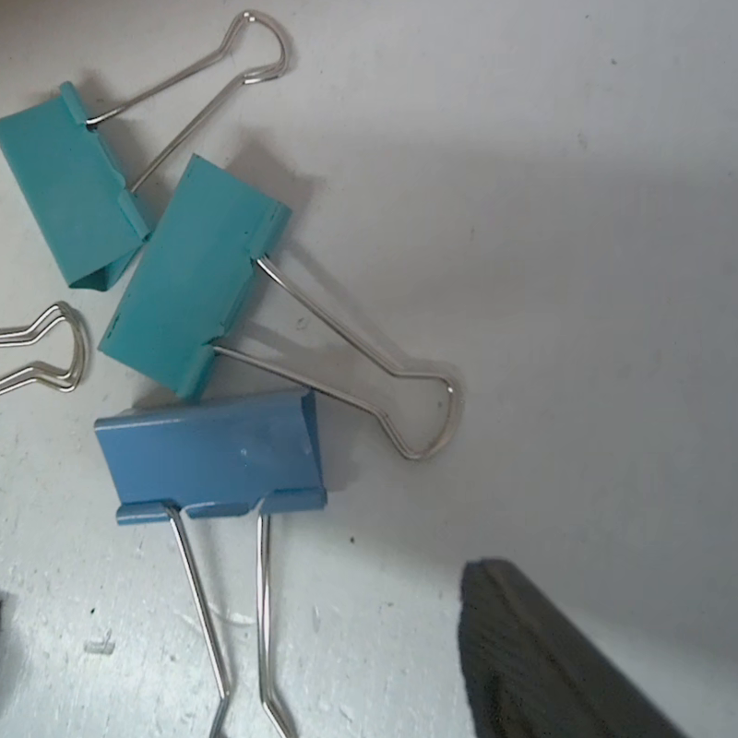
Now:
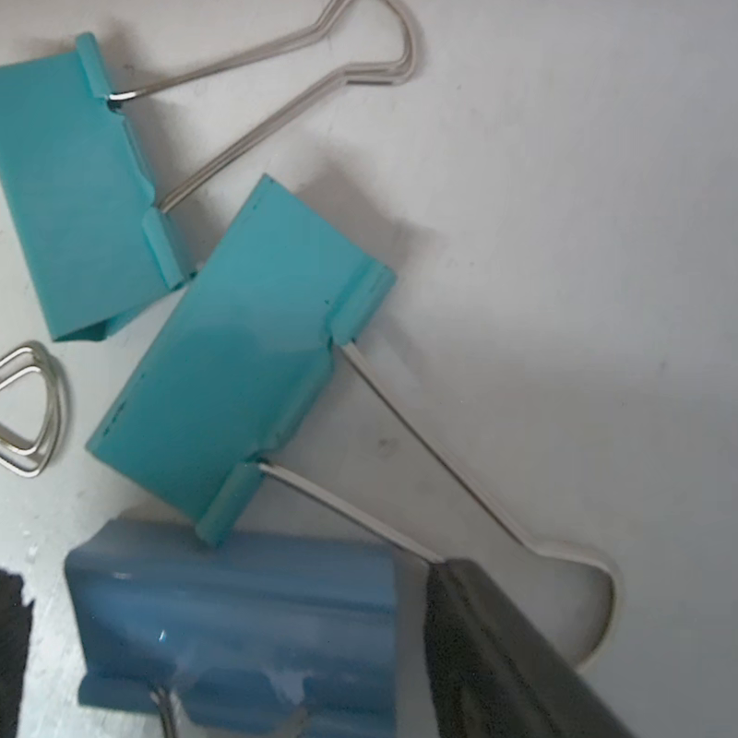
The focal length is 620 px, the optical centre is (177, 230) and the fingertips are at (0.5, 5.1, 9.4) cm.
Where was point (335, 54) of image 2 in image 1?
[236, 65]
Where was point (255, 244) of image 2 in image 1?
[192, 202]
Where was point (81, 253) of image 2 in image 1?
[82, 230]
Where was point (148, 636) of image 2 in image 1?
[157, 468]
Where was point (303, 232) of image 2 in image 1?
[223, 188]
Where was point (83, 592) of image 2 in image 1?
[109, 449]
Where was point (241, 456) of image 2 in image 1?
[200, 341]
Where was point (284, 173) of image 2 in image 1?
[211, 152]
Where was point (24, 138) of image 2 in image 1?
[34, 161]
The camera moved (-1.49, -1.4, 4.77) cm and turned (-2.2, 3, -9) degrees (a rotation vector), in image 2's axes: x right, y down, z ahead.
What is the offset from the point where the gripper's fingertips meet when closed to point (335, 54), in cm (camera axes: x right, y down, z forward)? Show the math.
In image 1: (236, 65)
Lens distortion: small
Without the rotation = (236, 65) rotated by (2.2, -3, 9) degrees = (231, 49)
Disparity in x = 231 - 335 = -104 px
Pixels from centre = 231 - 177 = 54 px
Depth = (focal length * move right - pixels from centre * move ahead) / disparity = (620 * (-1.49) - 54 * 4.77) / (-104) = (-923.8 - 257.58) / (-104) = -1181.38 / (-104) = 11.4 cm
Right of the camera ~ 2.9 cm
Down from the camera ~ -3.0 cm
Offset = (right, down, depth) - fingertips = (2.9, -3.0, 11.4) - (0.5, 5.1, 9.4) = (2.4, -8.1, 2.0) cm
Would the fingertips close on that exact spot? no
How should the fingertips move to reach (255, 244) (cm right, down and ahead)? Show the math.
In image 1: (192, 202)
Lens distortion: small
Without the rotation = (192, 202) rotated by (2.2, -3, 9) degrees = (166, 178)
Disparity in x = 166 - 255 = -89 px
Pixels from centre = 166 - 177 = -11 px
Depth = (focal length * move right - pixels from centre * move ahead) / disparity = (620 * (-1.49) - (-11) * 4.77) / (-89) = (-923.8 - (-52.47)) / (-89) = -871.33 / (-89) = 9.8 cm
Right of the camera = (x - centre x) * depth / focal length = (255 - 177) * 9.8 / 620 = 1.2 cm
Down from the camera = (y - centre y) * depth / focal length = (244 - 230) * 9.8 / 620 = 0.2 cm
Offset = (right, down, depth) - fingertips = (1.2, 0.2, 9.8) - (0.5, 5.1, 9.4) = (0.7, -4.9, 0.4) cm
Would the fingertips close on that exact spot? no
